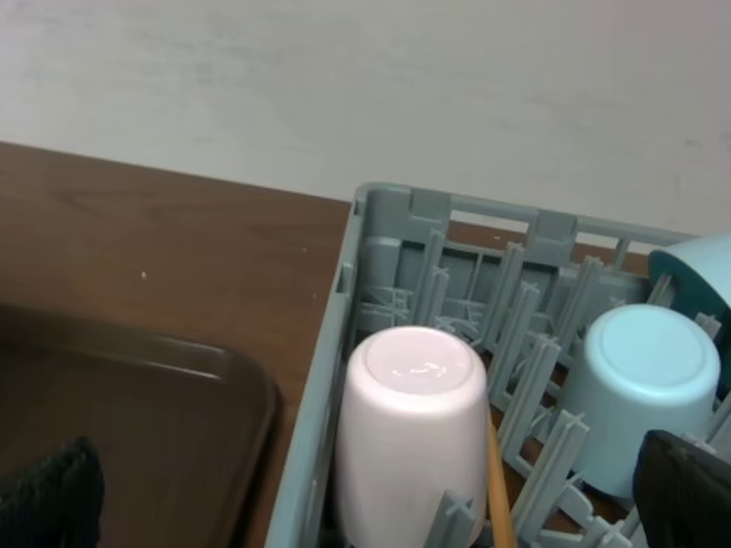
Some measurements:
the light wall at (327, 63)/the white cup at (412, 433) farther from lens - the light wall
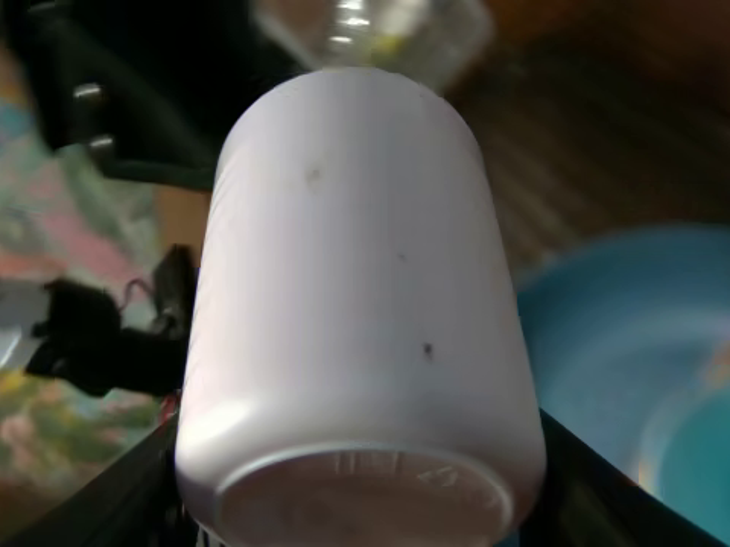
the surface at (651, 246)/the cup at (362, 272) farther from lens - the surface at (651, 246)
